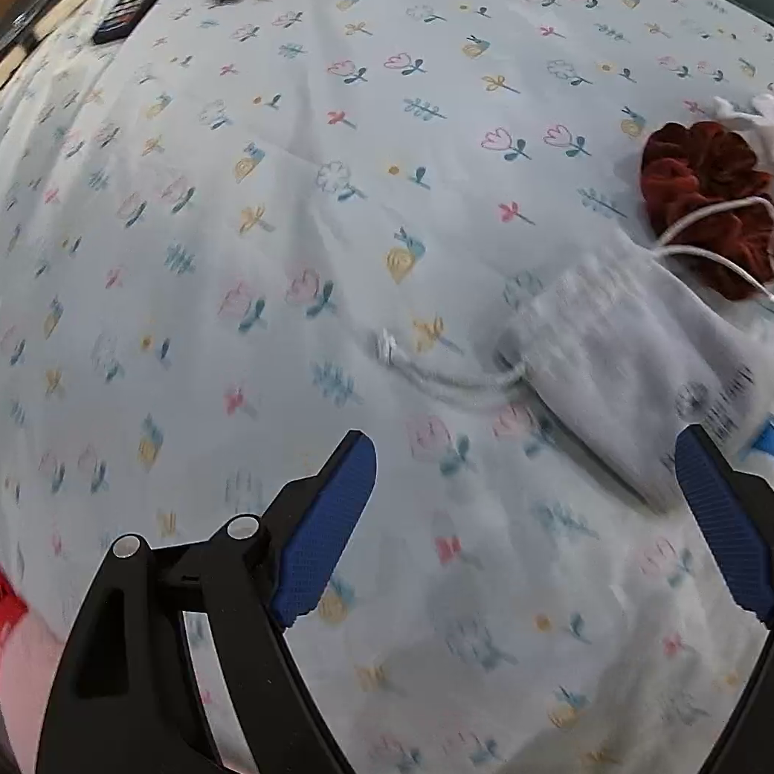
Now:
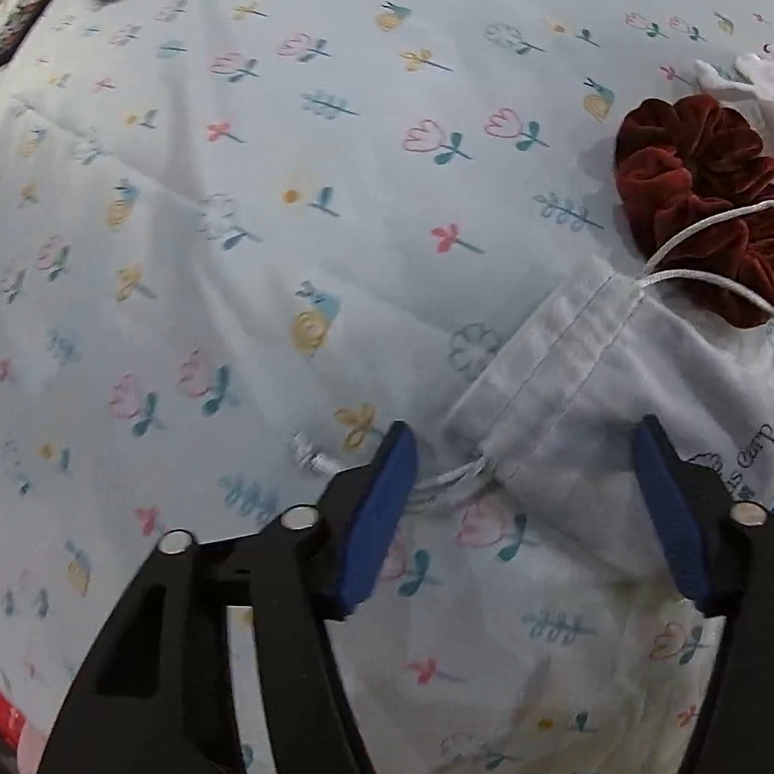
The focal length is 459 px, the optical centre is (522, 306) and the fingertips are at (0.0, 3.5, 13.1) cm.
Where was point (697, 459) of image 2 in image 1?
[687, 387]
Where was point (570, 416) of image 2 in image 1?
[591, 342]
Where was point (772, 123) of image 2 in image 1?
[767, 144]
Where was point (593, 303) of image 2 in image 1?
[615, 262]
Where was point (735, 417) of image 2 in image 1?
[721, 360]
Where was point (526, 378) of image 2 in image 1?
[559, 309]
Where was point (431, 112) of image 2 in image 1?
[503, 122]
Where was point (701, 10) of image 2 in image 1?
[727, 56]
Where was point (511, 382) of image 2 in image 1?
[549, 311]
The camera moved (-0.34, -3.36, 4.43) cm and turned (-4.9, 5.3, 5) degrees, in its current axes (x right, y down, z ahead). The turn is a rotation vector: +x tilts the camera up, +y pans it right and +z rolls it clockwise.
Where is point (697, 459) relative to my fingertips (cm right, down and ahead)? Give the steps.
Same point in image 1: (687, 387)
Lens distortion: noticeable, but triangulation still works here
With the camera's turn undone = (687, 387) rotated by (4.9, -5.3, -5) degrees = (644, 333)
Parallax in y = 333 - 459 = -126 px
Pixels from centre = 333 - 306 = 27 px
Depth = (focal length * move down - pixels from centre * move ahead) / parallax = (459 * (-3.36) - 27 * 4.43) / (-126) = (-1542.24 - 119.61) / (-126) = -1661.85 / (-126) = 13.2 cm
Right of the camera ~ 5.5 cm
Down from the camera ~ 4.8 cm
Offset = (right, down, depth) - fingertips = (5.5, 4.8, 13.2) - (0.0, 3.5, 13.1) = (5.5, 1.3, 0.1) cm
Between the fingers? no
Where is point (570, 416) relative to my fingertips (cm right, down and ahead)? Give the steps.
Same point in image 1: (591, 342)
Lens distortion: small
With the camera's turn undone = (591, 342) rotated by (4.9, -5.3, -5) degrees = (549, 298)
Parallax in y = 298 - 416 = -118 px
Pixels from centre = 298 - 306 = -8 px
Depth = (focal length * move down - pixels from centre * move ahead) / parallax = (459 * (-3.36) - (-8) * 4.43) / (-118) = (-1542.24 - (-35.44)) / (-118) = -1506.8 / (-118) = 12.8 cm
Right of the camera = (x - centre x) * depth / focal length = (570 - 522) * 12.8 / 459 = 1.3 cm
Down from the camera = (y - centre y) * depth / focal length = (416 - 306) * 12.8 / 459 = 3.1 cm
Offset = (right, down, depth) - fingertips = (1.3, 3.1, 12.8) - (0.0, 3.5, 13.1) = (1.3, -0.4, -0.3) cm
Between the fingers? yes
